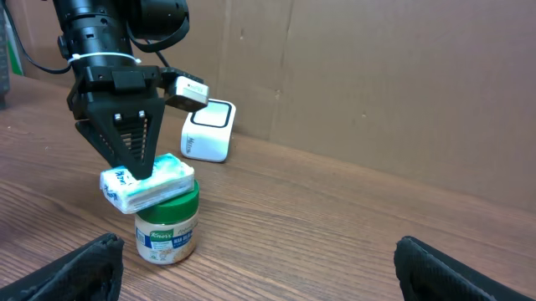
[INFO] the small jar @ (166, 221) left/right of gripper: Left.
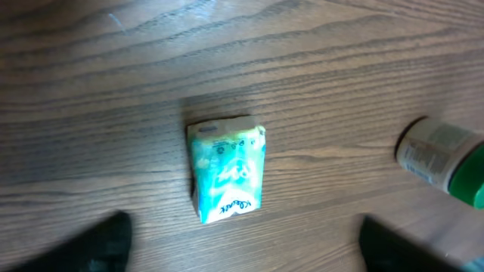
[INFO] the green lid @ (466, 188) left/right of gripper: Right.
